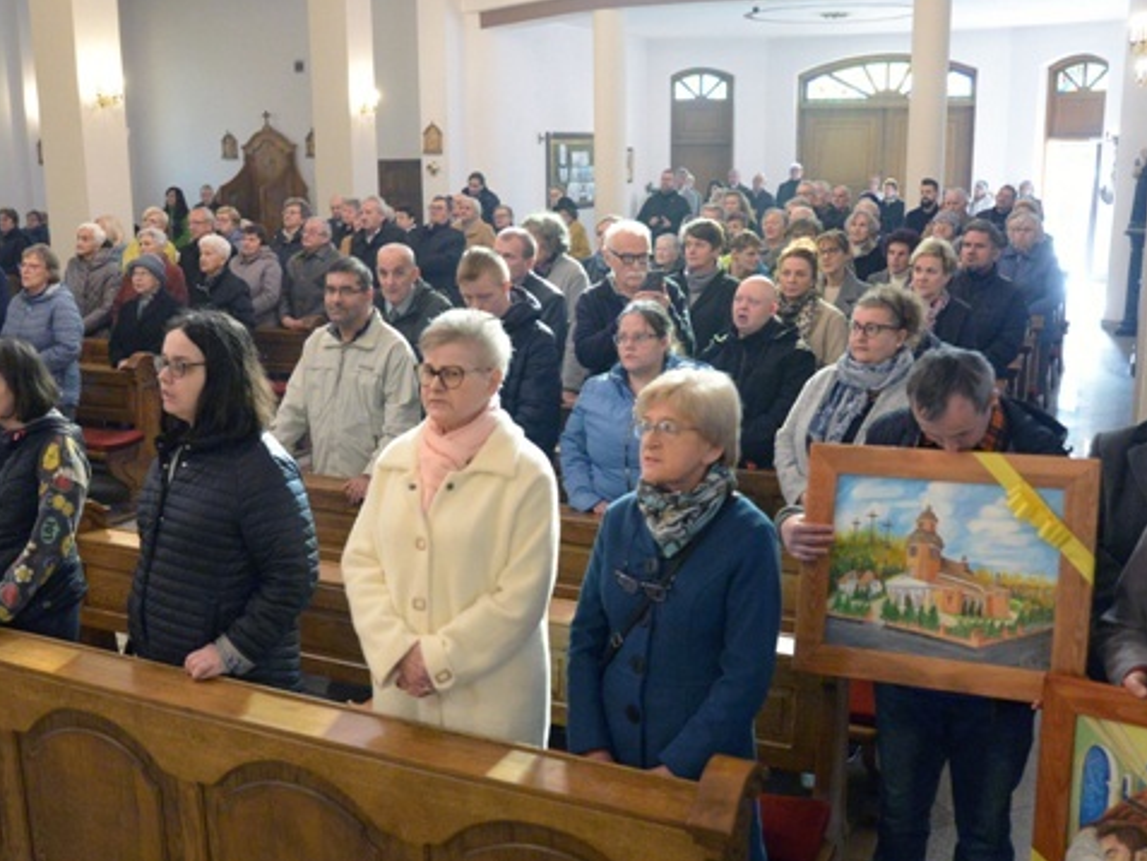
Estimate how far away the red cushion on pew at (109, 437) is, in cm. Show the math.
Edge pixels: (84, 437), (144, 439)
Real size ≈ 35.5 cm
Size in pixels = √((144 − 84)² + (439 − 437)²) = 60 px
Focal length ≈ 1300 px
Depth = focal length × real size / size in pixels = 1300 × 35.5 / 60 = 769.2 cm
